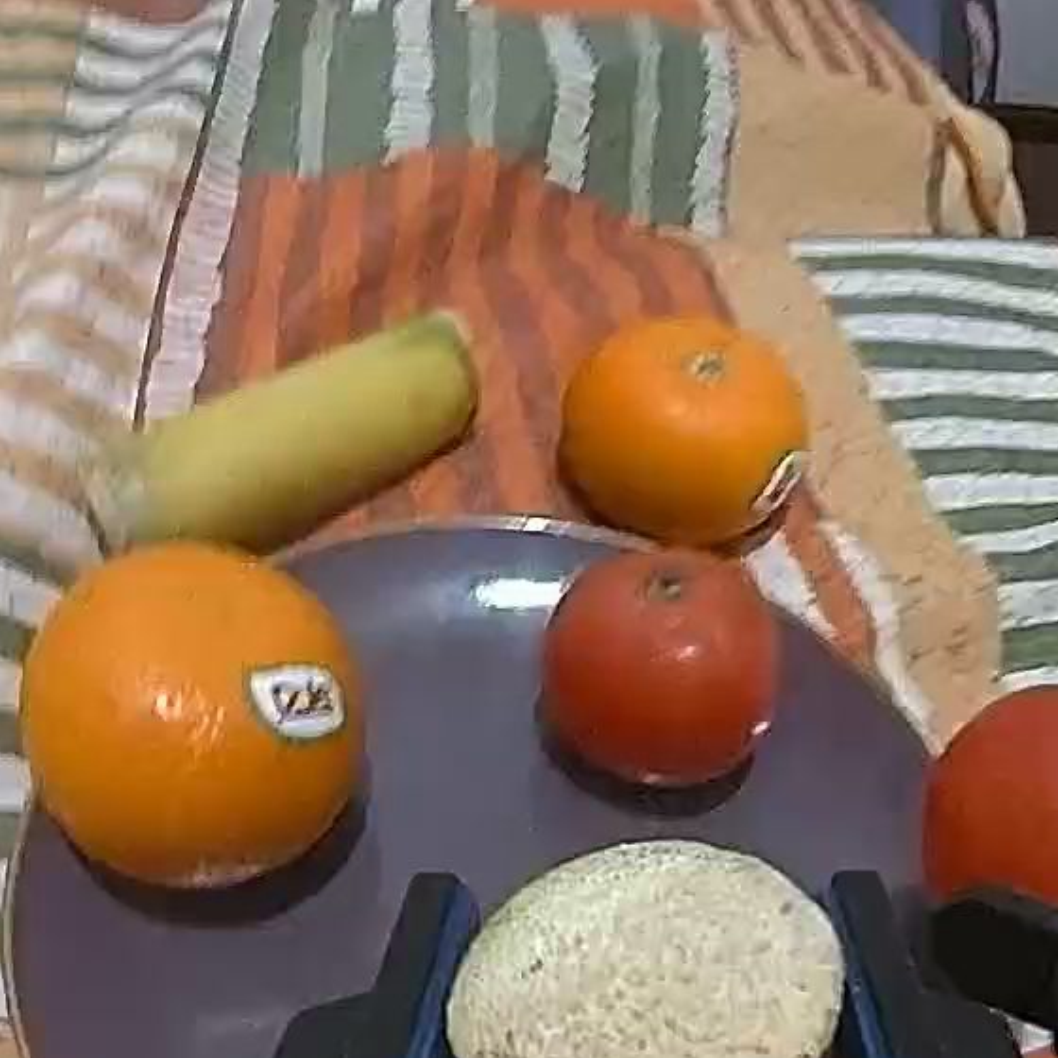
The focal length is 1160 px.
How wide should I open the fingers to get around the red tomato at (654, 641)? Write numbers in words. five centimetres
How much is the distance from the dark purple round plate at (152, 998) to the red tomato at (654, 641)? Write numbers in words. twelve centimetres
